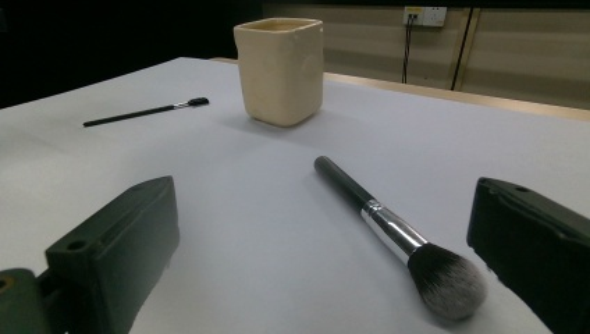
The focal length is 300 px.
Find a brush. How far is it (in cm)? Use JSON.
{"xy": [450, 281], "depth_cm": 15.4}
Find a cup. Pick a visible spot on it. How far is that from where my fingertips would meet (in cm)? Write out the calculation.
Where the fingertips would meet: at (318, 184), depth ~ 11.2 cm
Cup: at (278, 42), depth ~ 30.2 cm
Ahead = object depth - fingertip depth = 30.2 - 11.2 = 19.0 cm
Right of the fingertips ~ -2.4 cm
Down from the fingertips ~ -13.0 cm
Straight-line distance = sqrt(ahead**2 + right**2 + down**2) = sqrt(19.0**2 + (-2.4)**2 + (-13.0)**2) = 23.1 cm
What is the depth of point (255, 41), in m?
0.315
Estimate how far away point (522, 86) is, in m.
1.271
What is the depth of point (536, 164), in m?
0.274
